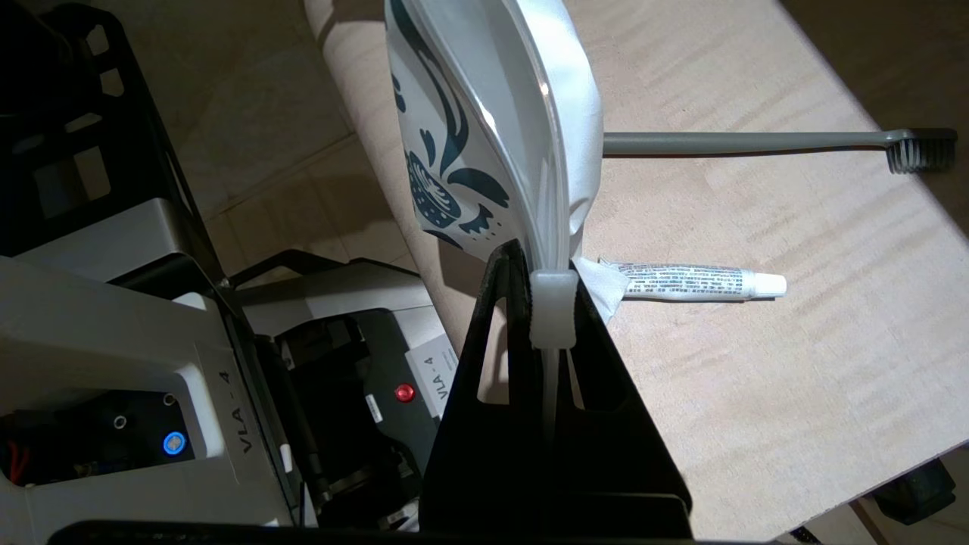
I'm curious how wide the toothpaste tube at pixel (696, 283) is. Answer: roughly 0.6 inches
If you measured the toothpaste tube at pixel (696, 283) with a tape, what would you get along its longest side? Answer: around 2.5 inches
